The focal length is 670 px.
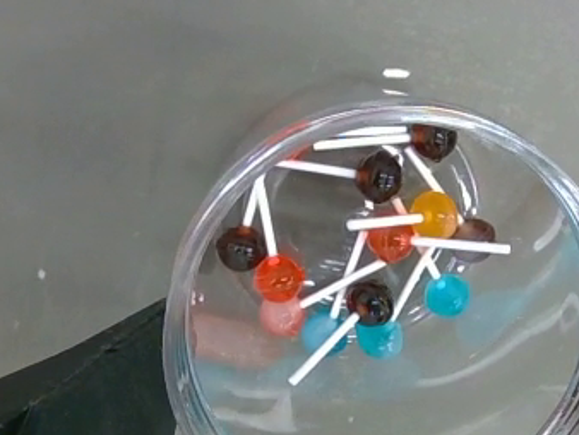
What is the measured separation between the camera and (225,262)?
7.76 inches

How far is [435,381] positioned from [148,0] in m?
0.15

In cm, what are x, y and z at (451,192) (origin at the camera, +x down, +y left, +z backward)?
(-0.7, -4.8, -19.4)

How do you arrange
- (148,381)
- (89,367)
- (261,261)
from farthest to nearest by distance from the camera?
(261,261)
(148,381)
(89,367)

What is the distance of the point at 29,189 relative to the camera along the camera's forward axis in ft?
0.67

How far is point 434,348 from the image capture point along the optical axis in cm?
21.3

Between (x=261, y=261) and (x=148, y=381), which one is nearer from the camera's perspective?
(x=148, y=381)

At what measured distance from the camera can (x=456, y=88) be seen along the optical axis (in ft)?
0.67

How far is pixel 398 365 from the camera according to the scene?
8.51 inches

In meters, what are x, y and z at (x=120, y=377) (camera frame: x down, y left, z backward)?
(0.027, 0.028, -0.116)

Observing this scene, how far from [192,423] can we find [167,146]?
0.09 meters

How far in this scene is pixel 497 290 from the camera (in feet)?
0.67

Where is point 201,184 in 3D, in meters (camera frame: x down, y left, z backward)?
(-0.010, 0.026, -0.207)

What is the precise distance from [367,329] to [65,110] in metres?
0.11

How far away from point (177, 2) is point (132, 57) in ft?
0.07

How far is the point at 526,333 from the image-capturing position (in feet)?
0.69

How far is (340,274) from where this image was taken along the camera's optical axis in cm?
20.3

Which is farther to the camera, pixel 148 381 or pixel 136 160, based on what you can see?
pixel 136 160

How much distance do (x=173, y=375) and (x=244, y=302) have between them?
68mm

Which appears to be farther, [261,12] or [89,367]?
[261,12]

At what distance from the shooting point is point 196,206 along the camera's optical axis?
209 mm

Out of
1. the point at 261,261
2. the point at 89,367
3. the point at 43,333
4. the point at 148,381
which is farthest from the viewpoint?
the point at 43,333
